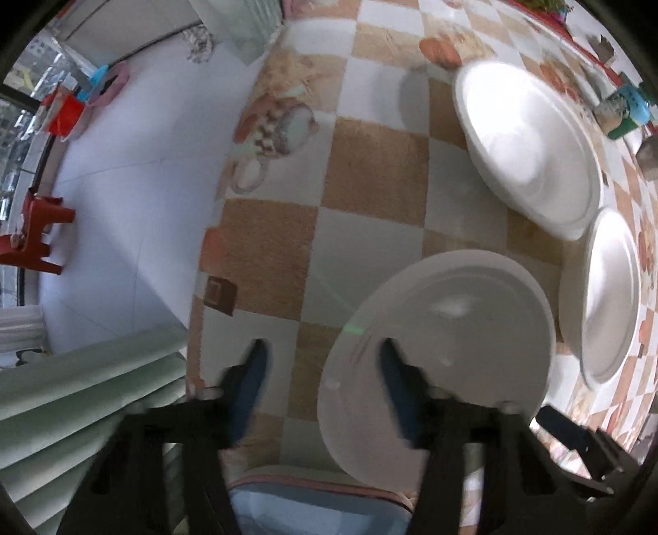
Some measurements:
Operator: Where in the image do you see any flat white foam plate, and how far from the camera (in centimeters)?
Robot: (452, 329), 13.5 cm
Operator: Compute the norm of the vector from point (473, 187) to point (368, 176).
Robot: 7.2 cm
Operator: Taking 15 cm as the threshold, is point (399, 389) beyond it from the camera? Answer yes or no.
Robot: no
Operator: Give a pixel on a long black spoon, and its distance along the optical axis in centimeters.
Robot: I don't see any long black spoon in this image.
